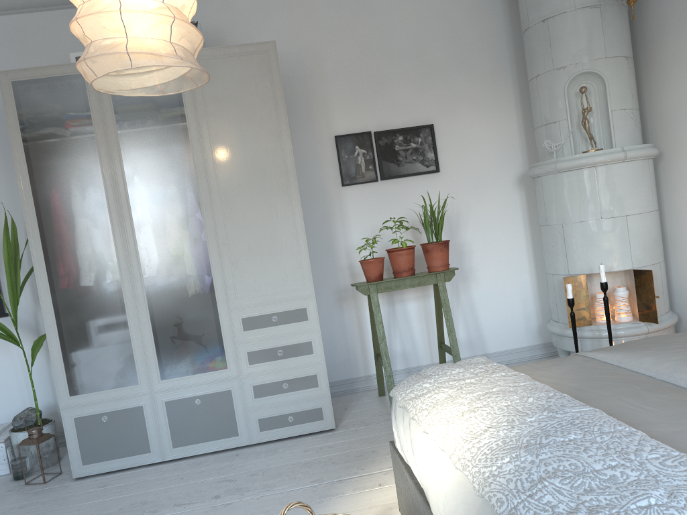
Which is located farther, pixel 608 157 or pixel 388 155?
pixel 388 155

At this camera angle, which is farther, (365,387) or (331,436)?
(365,387)

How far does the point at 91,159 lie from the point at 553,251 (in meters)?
4.58

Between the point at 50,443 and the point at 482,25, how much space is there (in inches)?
149

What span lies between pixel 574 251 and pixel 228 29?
8.58ft

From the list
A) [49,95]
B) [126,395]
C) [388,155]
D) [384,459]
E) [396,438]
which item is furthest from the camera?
[49,95]

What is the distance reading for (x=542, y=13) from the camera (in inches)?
141

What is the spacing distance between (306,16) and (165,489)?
9.89ft

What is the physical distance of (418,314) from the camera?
415 centimetres

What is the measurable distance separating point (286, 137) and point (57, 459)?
2195 mm

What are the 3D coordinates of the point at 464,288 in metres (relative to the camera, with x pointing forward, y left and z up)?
(4.18, -0.85, -0.14)

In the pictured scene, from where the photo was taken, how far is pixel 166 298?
5.74 meters

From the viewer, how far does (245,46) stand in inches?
126

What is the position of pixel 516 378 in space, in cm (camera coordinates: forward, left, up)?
(179, -52, -33)

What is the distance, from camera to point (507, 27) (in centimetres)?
413

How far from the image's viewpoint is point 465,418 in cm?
154

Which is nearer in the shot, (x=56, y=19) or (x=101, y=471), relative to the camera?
(x=101, y=471)

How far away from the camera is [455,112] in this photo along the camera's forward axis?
4.11 meters

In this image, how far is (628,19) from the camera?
152 inches

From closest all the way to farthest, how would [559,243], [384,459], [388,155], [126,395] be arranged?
[384,459], [126,395], [559,243], [388,155]

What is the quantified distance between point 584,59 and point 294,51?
1.81 meters

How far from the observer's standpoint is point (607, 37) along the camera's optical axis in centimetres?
347

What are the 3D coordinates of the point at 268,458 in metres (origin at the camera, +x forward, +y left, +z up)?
(3.09, 0.39, -0.99)
